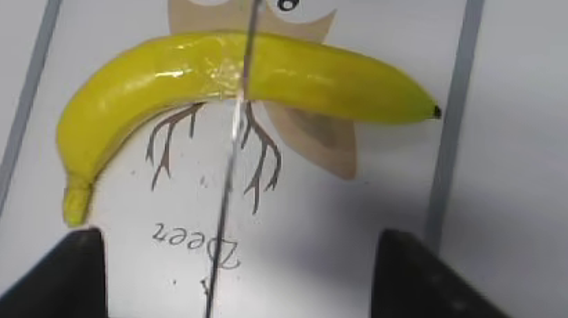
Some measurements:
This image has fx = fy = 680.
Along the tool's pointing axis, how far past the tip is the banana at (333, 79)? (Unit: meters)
Still 0.183 m.
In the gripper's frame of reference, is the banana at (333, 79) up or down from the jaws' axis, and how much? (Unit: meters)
For the arm to point straight at the banana at (333, 79), its up/down shift in the gripper frame is 0.023 m down.
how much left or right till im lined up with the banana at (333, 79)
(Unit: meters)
Roughly 0.045 m to the right for the banana at (333, 79).
